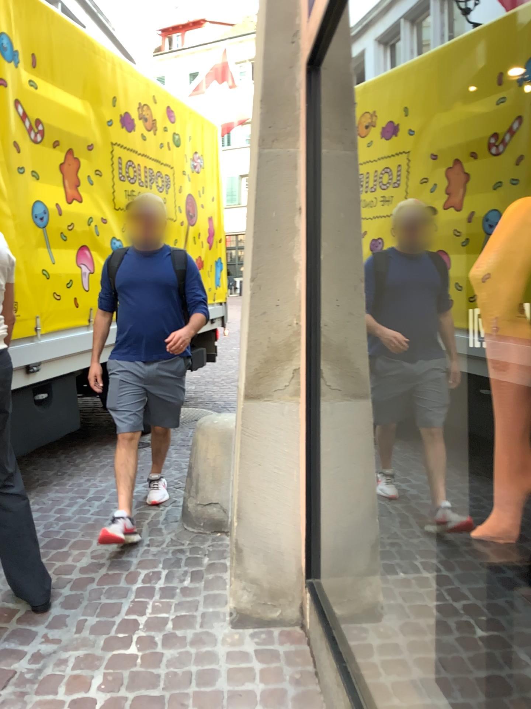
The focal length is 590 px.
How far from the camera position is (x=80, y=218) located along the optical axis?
357 centimetres

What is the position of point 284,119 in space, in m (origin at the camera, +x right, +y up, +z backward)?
(0.06, 0.83, -2.08)

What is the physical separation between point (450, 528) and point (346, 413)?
0.56 metres

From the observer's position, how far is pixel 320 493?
6.96 feet

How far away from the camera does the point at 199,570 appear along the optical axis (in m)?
2.47

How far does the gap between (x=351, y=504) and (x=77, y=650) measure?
1075 millimetres

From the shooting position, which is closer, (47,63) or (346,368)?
(346,368)

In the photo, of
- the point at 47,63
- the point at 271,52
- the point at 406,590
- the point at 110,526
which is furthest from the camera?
the point at 47,63

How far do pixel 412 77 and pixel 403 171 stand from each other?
1.06ft

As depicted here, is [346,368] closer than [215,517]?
Yes

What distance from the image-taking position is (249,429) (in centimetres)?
213

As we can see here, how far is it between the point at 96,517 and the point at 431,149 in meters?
2.34

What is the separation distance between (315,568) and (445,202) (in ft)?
4.49

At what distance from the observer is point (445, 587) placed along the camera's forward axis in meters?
2.13

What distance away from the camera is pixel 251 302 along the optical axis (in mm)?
2186

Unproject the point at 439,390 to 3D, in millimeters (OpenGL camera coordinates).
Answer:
(618, -136, -2090)

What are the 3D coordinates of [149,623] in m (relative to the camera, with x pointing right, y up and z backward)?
(-0.43, -0.99, -2.14)

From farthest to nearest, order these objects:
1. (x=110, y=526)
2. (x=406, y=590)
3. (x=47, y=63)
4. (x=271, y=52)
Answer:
(x=47, y=63)
(x=110, y=526)
(x=271, y=52)
(x=406, y=590)

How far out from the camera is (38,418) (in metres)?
3.32

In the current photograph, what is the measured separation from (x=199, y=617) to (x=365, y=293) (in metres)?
1.33

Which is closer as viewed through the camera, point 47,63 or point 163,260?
point 163,260

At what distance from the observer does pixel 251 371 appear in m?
2.15

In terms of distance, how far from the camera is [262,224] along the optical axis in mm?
2133
